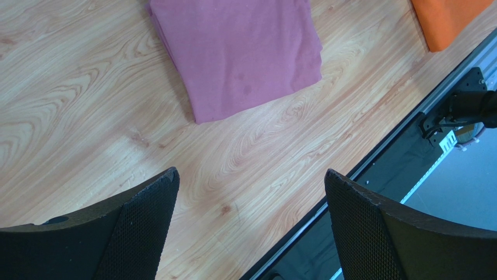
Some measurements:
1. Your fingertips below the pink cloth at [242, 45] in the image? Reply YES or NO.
YES
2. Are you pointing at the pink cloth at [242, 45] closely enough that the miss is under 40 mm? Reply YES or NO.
NO
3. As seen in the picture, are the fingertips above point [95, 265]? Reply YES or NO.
YES
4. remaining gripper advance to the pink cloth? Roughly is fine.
272 mm
